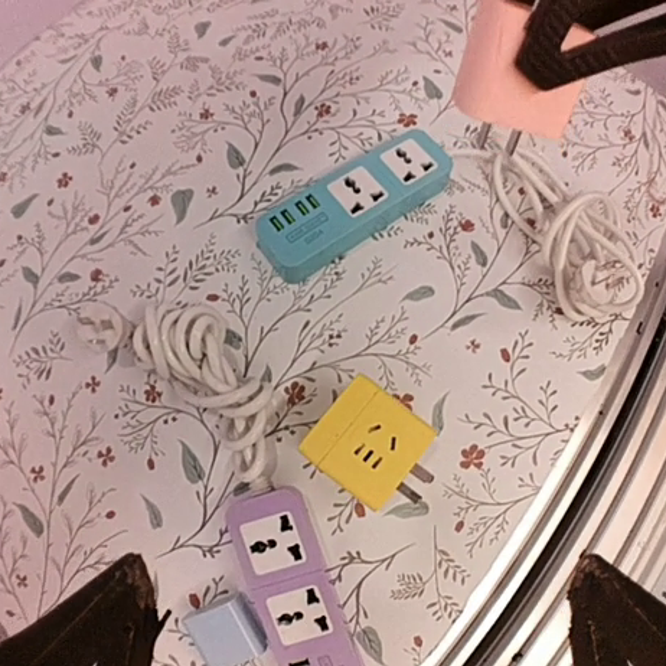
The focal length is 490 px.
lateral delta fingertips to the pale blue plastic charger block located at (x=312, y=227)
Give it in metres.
left by 0.036
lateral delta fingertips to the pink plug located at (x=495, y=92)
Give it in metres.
right by 0.043
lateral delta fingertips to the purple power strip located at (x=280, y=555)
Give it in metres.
left by 0.050
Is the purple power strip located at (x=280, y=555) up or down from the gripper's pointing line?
down
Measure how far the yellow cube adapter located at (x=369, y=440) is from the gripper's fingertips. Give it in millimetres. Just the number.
181
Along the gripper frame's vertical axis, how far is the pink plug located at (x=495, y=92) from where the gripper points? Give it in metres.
up by 0.099
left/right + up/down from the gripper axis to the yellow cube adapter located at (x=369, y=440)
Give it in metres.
right by 0.004 and down by 0.080
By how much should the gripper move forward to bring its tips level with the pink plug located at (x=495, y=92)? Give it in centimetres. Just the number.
10.2
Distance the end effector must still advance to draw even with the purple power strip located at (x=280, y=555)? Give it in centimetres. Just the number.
13.5
